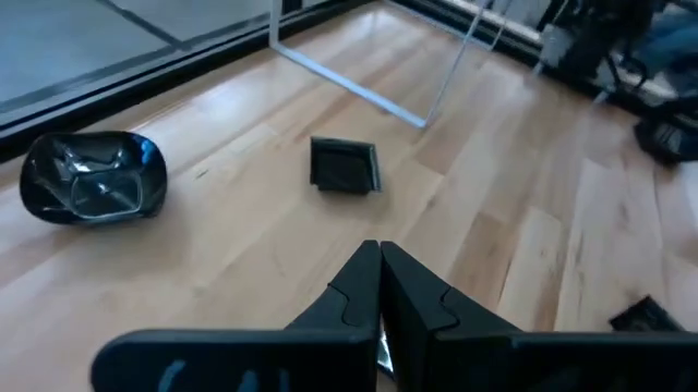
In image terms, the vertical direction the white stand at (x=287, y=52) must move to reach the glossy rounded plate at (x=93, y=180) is down.
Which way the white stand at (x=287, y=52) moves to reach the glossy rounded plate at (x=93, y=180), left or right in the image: left.
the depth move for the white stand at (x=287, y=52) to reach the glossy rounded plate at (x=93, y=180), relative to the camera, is closer
